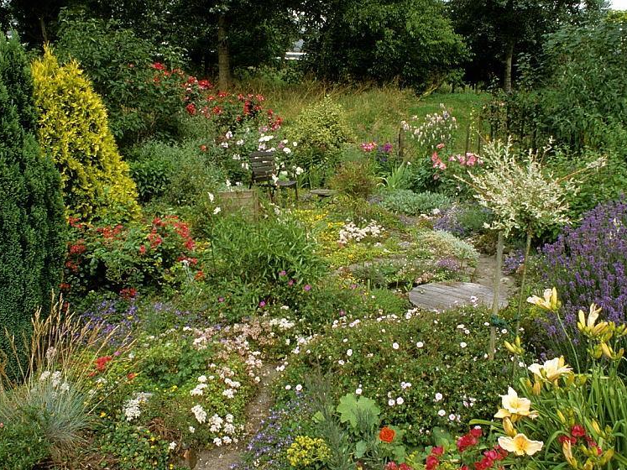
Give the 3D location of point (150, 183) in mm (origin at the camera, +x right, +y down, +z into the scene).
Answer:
(-2179, -691, 7141)

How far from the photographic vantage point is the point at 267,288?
4.40 meters

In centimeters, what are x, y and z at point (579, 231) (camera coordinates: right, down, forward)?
(209, -3, 416)

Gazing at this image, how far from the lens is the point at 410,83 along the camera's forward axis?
18.5 m

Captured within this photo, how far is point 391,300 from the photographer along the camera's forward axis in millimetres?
4491

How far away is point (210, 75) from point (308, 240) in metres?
13.9

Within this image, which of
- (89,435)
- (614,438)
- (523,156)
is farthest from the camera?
(523,156)

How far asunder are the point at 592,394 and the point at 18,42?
12.2 feet

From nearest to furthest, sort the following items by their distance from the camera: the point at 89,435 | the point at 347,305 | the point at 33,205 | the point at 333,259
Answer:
1. the point at 89,435
2. the point at 33,205
3. the point at 347,305
4. the point at 333,259

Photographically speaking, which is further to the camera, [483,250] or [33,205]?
[483,250]

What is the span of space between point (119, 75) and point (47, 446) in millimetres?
6767

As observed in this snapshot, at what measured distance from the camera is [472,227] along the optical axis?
6592mm

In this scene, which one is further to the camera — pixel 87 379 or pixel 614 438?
pixel 87 379

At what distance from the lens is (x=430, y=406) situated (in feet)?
9.60

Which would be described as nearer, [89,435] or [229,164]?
[89,435]

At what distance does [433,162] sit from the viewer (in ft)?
27.8

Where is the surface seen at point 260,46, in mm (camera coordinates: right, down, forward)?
(-1686, -6012, 16997)

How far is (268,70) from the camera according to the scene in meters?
18.7

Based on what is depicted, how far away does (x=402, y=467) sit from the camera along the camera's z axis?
1.87 meters

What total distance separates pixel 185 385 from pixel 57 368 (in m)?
0.77

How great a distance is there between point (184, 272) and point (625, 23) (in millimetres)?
8759

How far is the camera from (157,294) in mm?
4846

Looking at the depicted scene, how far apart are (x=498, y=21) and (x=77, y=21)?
15271 millimetres
